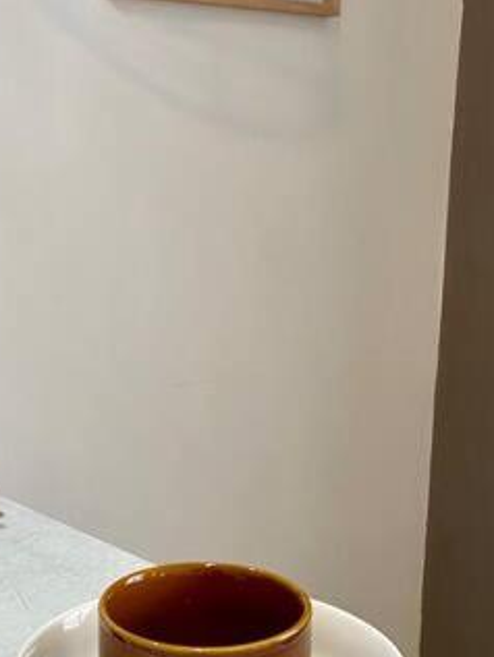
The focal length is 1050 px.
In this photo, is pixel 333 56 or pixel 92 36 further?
pixel 333 56

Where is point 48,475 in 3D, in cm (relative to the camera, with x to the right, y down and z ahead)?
(-30, 22, 154)

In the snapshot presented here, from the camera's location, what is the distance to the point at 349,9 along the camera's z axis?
1.79 meters

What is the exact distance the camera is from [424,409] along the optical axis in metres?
2.07

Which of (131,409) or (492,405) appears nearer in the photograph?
(131,409)

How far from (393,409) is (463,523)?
0.27 meters

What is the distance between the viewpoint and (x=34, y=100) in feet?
4.73

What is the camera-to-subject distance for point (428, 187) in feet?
6.49

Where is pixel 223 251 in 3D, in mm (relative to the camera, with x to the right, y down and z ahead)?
(-39, -120, 1689)

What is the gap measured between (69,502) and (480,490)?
0.83m

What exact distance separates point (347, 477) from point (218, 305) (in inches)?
18.5

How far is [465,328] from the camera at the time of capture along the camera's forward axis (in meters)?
2.00

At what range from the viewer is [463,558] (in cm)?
204

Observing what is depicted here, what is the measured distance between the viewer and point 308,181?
178cm

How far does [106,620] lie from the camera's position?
19.1 inches

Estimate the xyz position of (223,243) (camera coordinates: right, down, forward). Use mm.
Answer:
(-39, -132, 1686)

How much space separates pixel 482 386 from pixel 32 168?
96 cm

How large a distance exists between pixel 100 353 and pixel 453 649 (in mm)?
1003

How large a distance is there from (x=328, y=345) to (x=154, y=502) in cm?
43

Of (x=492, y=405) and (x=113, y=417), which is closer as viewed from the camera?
(x=113, y=417)

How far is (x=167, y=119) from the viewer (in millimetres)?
1586
